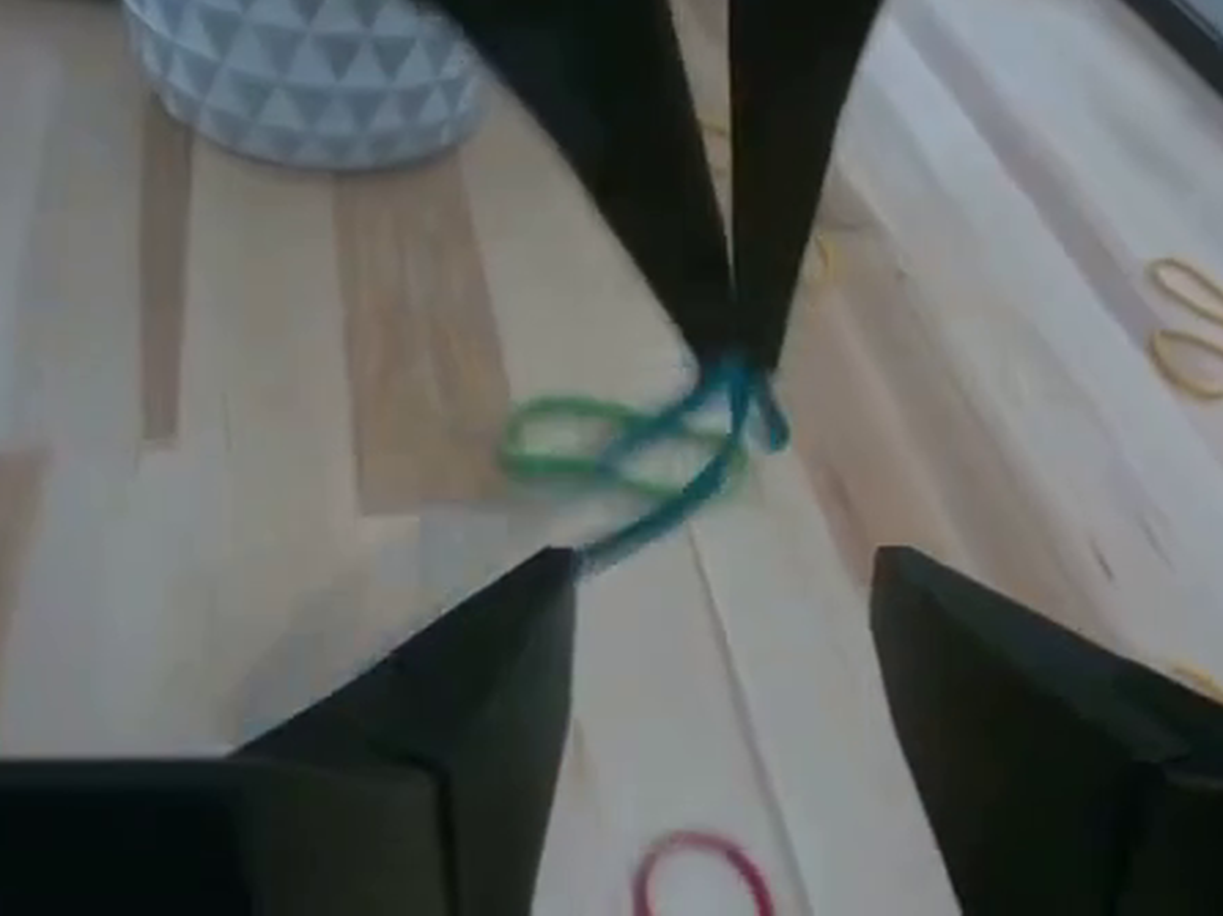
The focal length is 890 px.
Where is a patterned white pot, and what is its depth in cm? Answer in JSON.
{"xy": [300, 61], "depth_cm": 27.0}
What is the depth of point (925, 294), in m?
0.351
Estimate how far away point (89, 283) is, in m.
0.254
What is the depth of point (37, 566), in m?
0.203
